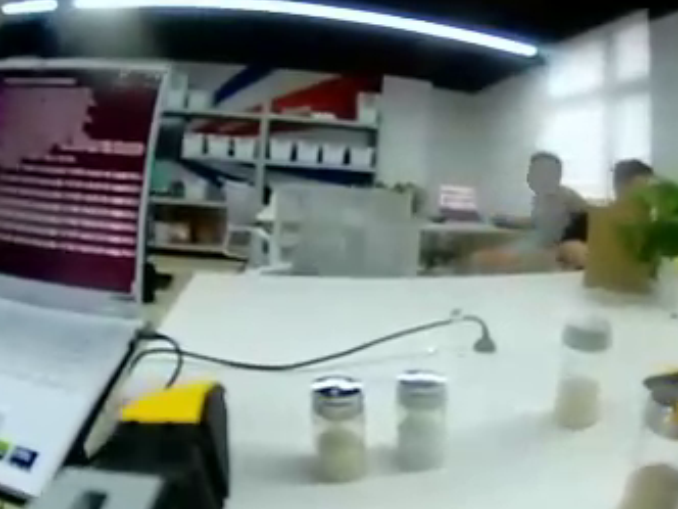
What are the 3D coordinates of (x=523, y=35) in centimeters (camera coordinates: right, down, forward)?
(184.0, -228.8, 370.5)

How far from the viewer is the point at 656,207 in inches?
32.94

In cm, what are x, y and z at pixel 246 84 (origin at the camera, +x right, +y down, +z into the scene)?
(-130.9, -211.7, 517.6)

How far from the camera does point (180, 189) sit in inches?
202.29

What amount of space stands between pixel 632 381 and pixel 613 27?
3.684 metres

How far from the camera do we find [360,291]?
3.504ft

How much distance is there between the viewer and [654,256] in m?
0.857

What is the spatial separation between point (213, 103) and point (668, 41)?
5.070m

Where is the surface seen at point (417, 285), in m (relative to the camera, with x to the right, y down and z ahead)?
(0.212, 0.084, 1.148)

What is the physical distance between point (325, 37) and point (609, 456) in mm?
5288

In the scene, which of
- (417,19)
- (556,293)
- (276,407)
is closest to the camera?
(276,407)

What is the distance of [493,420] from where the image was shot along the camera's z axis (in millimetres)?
443

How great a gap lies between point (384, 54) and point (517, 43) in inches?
76.11

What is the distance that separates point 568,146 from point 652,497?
410.6 centimetres

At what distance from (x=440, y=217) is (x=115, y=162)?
131.36 inches

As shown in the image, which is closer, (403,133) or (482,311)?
(482,311)

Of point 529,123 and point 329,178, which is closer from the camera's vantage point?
point 529,123

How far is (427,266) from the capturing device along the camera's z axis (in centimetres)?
411.9

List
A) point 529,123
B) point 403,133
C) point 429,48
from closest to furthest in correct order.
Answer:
point 529,123, point 429,48, point 403,133

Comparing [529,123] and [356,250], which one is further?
[529,123]

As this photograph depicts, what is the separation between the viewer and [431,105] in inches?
211.56

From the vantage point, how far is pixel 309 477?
13.83 inches

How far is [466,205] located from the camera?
11.614 feet
